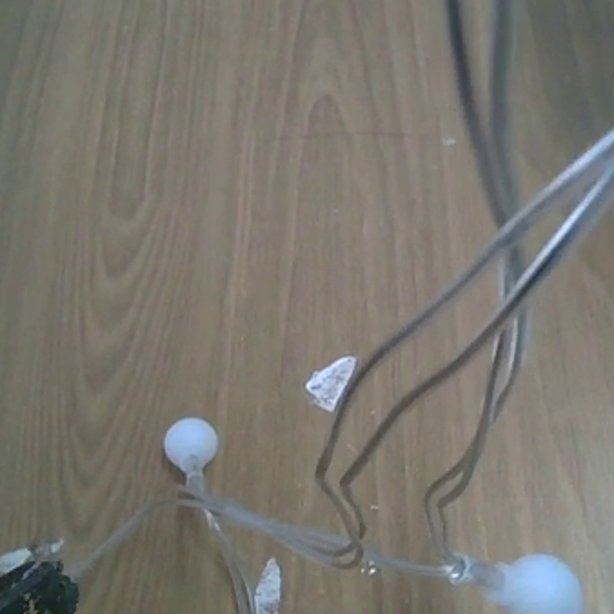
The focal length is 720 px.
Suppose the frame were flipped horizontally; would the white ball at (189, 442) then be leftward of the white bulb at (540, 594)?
no
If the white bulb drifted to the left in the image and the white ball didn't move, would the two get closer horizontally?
yes
